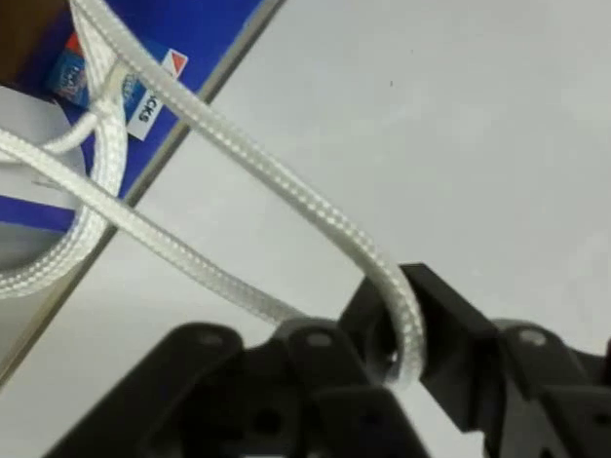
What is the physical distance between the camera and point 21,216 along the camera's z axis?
0.920 ft

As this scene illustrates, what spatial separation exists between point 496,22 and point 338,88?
7.3cm

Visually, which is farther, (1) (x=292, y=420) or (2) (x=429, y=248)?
(2) (x=429, y=248)

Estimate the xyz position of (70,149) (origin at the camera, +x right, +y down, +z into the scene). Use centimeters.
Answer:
(-10.0, -3.4, 29.9)

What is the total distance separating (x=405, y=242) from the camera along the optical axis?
30.2cm

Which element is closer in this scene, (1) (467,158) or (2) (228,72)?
(1) (467,158)

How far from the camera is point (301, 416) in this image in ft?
0.39

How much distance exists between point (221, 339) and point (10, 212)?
0.18 m

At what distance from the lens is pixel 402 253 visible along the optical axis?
302 mm

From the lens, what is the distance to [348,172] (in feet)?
1.03

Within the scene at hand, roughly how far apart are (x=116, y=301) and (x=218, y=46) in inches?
5.09

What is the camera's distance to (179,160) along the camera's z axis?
0.34m

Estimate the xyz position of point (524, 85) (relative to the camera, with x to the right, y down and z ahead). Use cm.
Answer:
(9.1, -6.0, 30.3)

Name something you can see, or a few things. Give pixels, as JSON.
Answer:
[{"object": "strings", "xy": [128, 49]}]

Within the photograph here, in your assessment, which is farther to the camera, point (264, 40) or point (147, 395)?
point (264, 40)

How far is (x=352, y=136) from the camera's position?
12.52 inches

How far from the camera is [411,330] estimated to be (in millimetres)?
151

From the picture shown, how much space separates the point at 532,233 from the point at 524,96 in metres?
0.06
